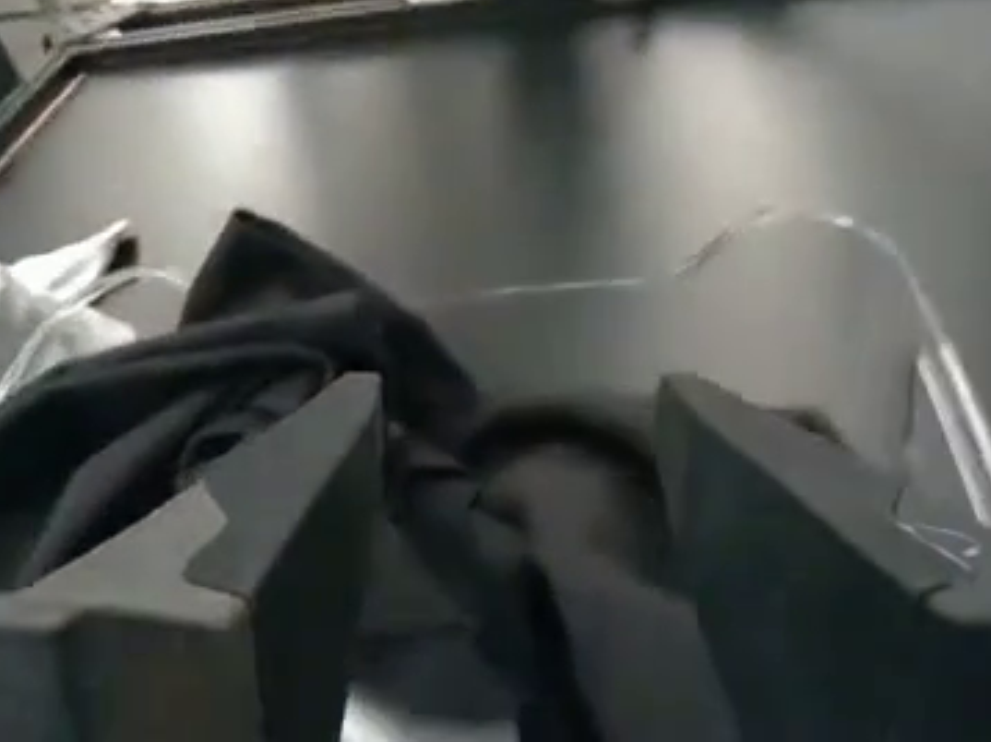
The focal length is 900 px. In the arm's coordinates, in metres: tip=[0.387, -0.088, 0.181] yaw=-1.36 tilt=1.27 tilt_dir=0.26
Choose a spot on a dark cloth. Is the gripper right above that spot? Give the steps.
Dark cloth: at (427, 388)
Where the gripper would land: below the image
Gap right in the image ≈ -0.033 m
Gap up in the image ≈ 0.106 m
Image right, in the arm's axes = (cos(yaw), sin(yaw)) = (cos(-1.36), sin(-1.36)) = (0.209, -0.978)
Image up, in the arm's axes = (-sin(yaw), cos(yaw)) = (0.978, 0.209)
Move = gap right · image right + gap up · image up = -0.033 · (0.209, -0.978) + 0.106 · (0.978, 0.209) = (0.097, 0.054) m
Target = tip + move = (0.387, -0.088) + (0.097, 0.054) = (0.484, -0.034) m
Distance to move = √(0.097² + 0.054²) = 0.111 m
Lined up (within 0.02 m)? 0.111 ≥ 0.02, so no
